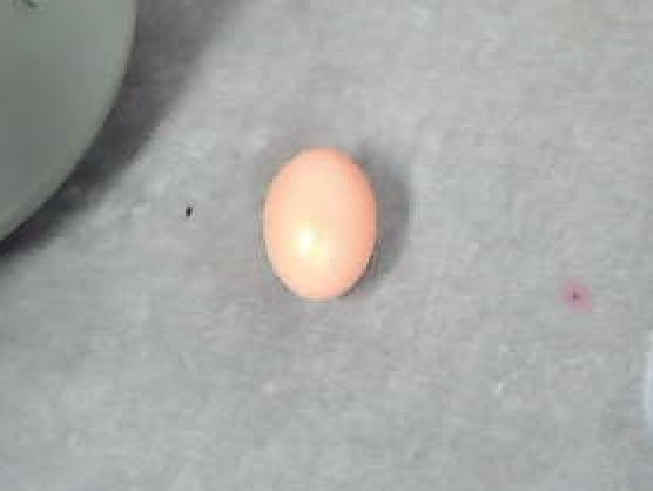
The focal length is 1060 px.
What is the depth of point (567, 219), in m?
0.396
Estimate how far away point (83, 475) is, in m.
0.393
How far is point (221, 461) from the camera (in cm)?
38.4
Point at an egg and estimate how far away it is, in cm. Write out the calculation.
Position in the image: (320, 198)
Opposite edges: (320, 149), (320, 299)
Size in the image = 299 − 149 = 150 px
Real size ≈ 5.6 cm
Distance from the camera = focal length × real size / size in the image = 1060 × 5.6 / 150 = 39.6 cm
